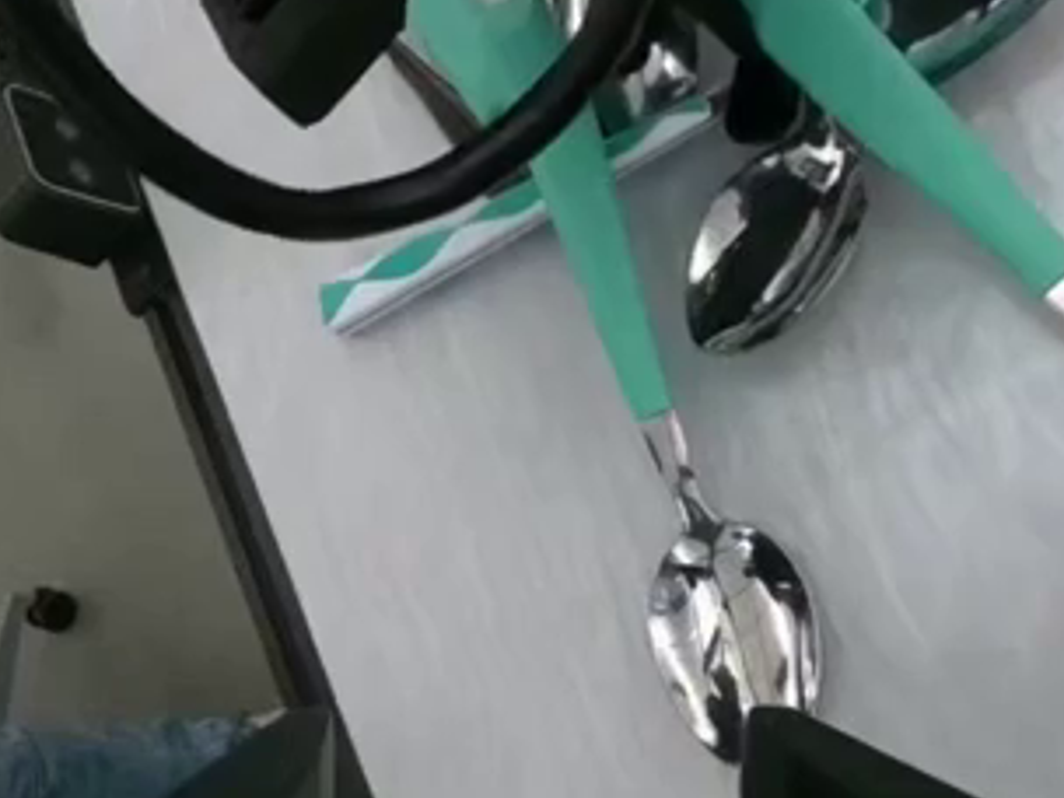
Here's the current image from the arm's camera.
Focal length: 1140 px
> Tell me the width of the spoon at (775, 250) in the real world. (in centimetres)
3.2 centimetres
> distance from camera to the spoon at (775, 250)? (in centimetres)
25.4 centimetres
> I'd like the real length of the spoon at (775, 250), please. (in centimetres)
5.2 centimetres
